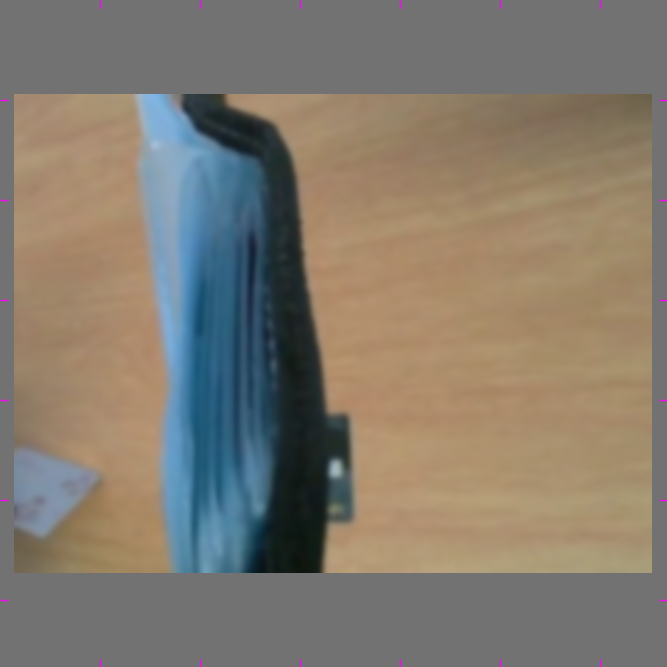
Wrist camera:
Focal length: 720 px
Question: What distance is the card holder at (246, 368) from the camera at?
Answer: 78 mm

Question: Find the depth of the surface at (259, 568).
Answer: 68 mm

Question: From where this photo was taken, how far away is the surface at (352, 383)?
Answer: 363 mm

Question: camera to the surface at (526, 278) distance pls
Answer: 331 mm

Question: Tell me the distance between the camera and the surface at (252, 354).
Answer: 79 mm

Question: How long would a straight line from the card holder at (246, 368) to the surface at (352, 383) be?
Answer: 287 mm

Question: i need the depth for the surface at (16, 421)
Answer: 479 mm

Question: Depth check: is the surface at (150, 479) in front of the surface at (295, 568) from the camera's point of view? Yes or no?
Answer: no

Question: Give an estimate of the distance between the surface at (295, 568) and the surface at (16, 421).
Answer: 472 mm

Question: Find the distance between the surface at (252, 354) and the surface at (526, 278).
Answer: 270 mm

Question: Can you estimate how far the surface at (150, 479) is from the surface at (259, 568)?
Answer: 368 mm

